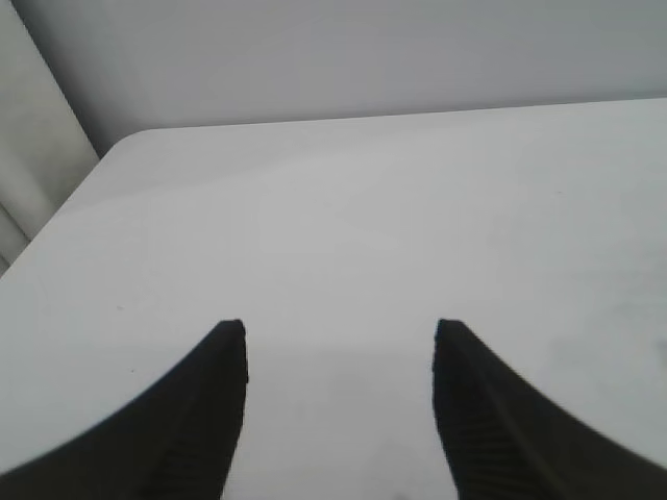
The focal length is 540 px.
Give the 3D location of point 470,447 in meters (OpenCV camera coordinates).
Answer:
(0.023, 0.038, 0.097)

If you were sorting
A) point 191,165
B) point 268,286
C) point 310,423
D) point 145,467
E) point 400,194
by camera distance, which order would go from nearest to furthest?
point 145,467 → point 310,423 → point 268,286 → point 400,194 → point 191,165

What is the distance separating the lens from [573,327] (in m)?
0.257

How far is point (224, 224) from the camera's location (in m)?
0.355

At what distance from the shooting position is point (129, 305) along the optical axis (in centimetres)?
30.5

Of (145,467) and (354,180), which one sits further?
(354,180)

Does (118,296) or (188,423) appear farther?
(118,296)

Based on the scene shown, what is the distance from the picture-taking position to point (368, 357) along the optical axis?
0.257m

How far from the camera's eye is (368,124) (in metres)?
0.437

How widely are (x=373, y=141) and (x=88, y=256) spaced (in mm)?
217

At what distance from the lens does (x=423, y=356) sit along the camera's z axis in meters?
0.254

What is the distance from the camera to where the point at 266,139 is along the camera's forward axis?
43.7cm

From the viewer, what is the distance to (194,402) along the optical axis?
3.36 inches

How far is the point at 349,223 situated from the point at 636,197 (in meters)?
0.174

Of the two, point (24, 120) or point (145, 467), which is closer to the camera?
point (145, 467)

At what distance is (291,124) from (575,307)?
275 millimetres

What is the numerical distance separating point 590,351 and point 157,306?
223mm

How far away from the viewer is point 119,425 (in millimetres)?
78

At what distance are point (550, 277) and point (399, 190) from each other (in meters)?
0.117

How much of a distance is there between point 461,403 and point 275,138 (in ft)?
1.184

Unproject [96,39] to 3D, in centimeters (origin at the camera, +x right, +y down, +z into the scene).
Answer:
(-19.2, -15.5, 42.6)

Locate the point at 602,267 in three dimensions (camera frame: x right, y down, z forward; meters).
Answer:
(0.138, 0.016, 0.285)

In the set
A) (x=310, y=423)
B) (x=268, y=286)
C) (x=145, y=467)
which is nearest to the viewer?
(x=145, y=467)
